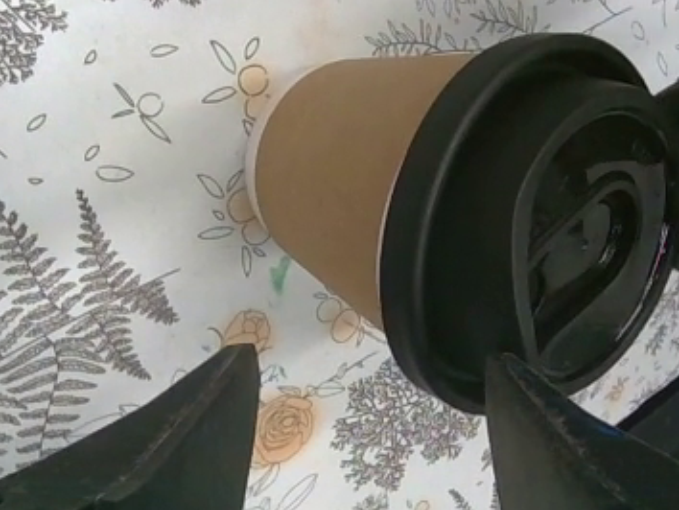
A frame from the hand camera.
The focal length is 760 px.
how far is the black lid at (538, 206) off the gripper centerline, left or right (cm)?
Right 3.3 cm.
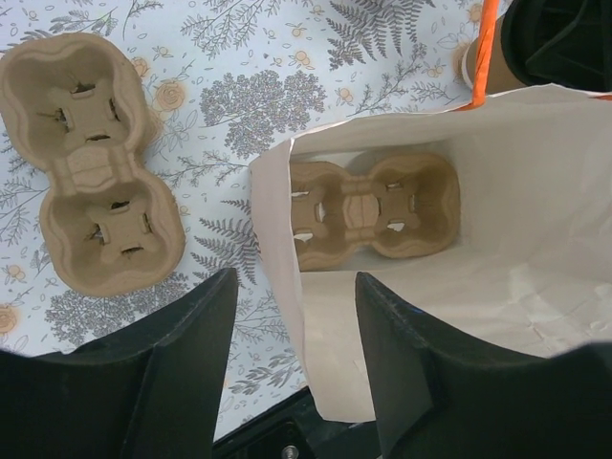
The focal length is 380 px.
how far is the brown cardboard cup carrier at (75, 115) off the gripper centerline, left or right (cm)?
Left 20.3 cm.
